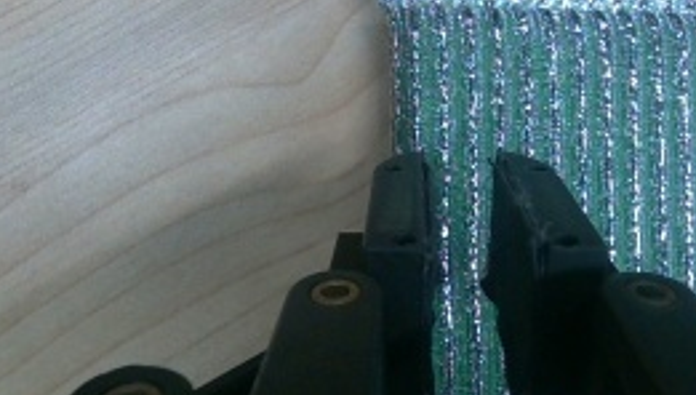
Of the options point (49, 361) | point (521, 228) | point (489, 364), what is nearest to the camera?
point (521, 228)

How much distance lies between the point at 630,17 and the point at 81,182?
0.130 m

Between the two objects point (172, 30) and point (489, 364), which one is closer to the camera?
point (489, 364)

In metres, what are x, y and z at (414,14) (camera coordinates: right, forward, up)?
(0.015, 0.126, 0.040)

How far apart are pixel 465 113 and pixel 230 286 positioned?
0.217 ft

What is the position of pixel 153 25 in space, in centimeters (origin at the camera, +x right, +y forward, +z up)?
(-4.5, 14.0, 4.0)

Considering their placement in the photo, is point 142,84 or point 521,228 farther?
point 142,84

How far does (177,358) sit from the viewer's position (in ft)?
0.445

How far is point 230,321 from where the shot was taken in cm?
13.6

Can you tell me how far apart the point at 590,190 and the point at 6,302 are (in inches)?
5.16

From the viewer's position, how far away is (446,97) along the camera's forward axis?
0.123m

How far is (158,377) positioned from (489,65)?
92 mm

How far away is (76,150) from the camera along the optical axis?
13.8 centimetres

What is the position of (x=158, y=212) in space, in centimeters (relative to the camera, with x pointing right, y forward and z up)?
(-4.3, 13.7, -0.3)

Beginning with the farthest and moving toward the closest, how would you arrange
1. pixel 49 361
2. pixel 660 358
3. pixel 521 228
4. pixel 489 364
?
pixel 49 361, pixel 489 364, pixel 521 228, pixel 660 358

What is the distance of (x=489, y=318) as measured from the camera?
0.378ft

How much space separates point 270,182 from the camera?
0.452 feet

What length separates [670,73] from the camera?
0.123 metres

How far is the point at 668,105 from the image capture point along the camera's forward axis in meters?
0.123

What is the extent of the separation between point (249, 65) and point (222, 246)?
0.043 meters

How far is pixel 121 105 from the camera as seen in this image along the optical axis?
0.454 feet

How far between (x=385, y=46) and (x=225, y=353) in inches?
3.15

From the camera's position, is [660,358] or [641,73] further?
[641,73]
